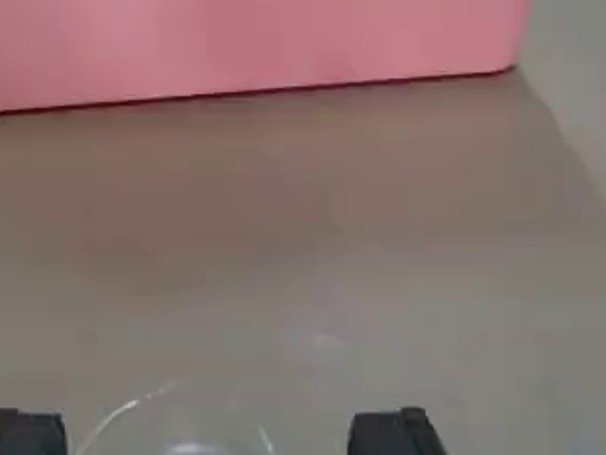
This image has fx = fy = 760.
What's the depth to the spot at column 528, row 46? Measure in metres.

0.359

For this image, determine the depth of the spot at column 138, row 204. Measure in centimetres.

28.0

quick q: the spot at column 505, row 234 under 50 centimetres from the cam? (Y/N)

Y.

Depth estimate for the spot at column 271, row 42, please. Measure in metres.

0.315

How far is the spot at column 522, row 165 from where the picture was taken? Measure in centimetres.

28.8

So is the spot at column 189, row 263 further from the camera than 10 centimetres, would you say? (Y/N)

Y.

